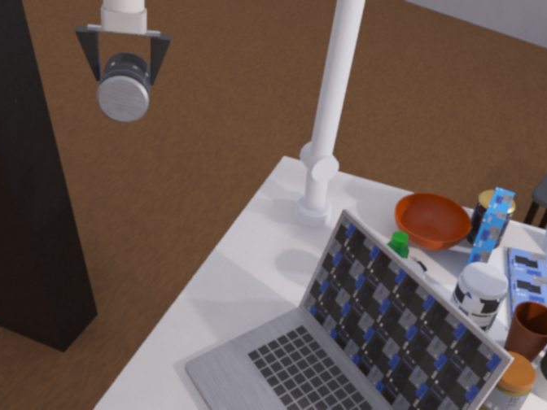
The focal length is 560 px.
**Question:** Estimate depth: the can seen at (124,88).
**Answer:** The camera is 82.2 centimetres from the can seen at (124,88).

**Question:** What's the range from the camera to point (361,224)?
**Answer:** Close to 87.7 centimetres.

**Question:** depth check: point (103,377) beyond point (203,389)? Return a boolean.
**Answer:** True

**Question:** the camera and the jar seen at (480,294) less than 160 centimetres apart? Return a boolean.
**Answer:** True

**Question:** Tell me how far it is between the can seen at (124,88) and the jar seen at (480,294).
**Answer:** Best guess: 64.3 centimetres.

**Question:** which one closer to camera, point (203,189) or point (466,324)?
**Answer:** Closer: point (466,324)

**Question:** Point (527,220) and point (345,296): which is further from the camera?
**Answer:** Point (527,220) is farther.

**Question:** Could you work out the distance between point (527,220) and point (345,296)?
**Answer:** Around 132.2 centimetres.

